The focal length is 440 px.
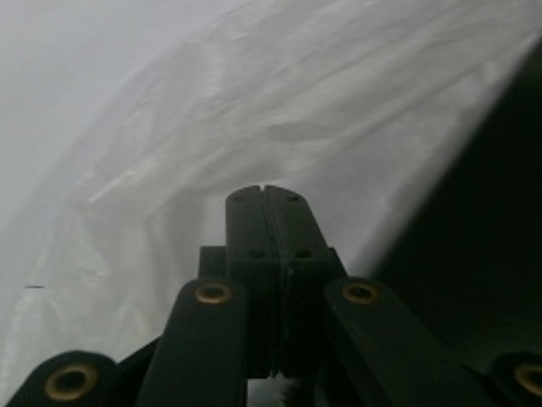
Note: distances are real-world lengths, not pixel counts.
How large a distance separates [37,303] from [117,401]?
99 millimetres

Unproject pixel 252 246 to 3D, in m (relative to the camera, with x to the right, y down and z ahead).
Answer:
(-0.004, 0.008, 0.082)

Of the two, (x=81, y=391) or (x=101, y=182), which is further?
(x=101, y=182)

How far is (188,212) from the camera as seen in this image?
0.16 m

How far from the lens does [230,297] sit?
2.76 inches

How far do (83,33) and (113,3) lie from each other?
0.03 meters

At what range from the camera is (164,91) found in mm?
194

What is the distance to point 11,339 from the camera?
13.2 centimetres

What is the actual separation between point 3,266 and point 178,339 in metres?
0.11

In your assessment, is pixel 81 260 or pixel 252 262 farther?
pixel 81 260

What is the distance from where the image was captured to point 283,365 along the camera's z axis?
0.263 feet

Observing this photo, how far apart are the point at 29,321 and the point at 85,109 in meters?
0.09

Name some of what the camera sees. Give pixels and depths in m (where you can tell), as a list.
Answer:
- box (528,216)
- bag (216,125): 0.185 m

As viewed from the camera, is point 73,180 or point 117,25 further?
point 117,25

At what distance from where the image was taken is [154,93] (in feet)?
0.63

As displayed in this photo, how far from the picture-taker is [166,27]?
215 millimetres

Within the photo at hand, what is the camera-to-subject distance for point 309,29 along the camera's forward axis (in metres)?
0.23

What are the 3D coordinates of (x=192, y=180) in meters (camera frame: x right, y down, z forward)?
(-0.031, -0.009, 0.169)
